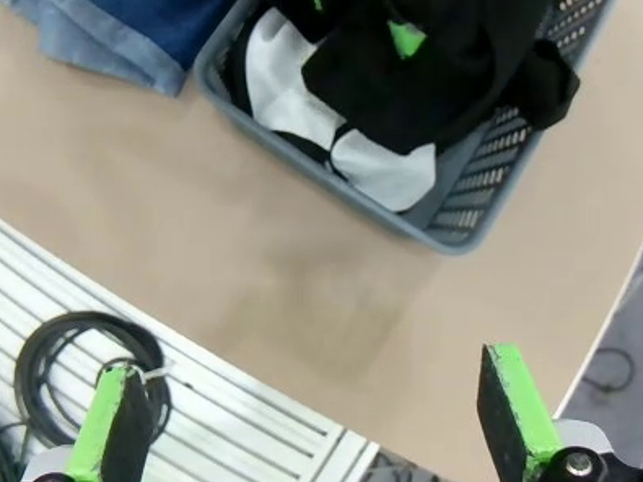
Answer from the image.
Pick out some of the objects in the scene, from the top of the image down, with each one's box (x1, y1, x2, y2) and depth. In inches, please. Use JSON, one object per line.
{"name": "white cloth", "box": [246, 10, 436, 212], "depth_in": 14.8}
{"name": "coiled black cable", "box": [15, 311, 173, 446], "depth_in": 23.3}

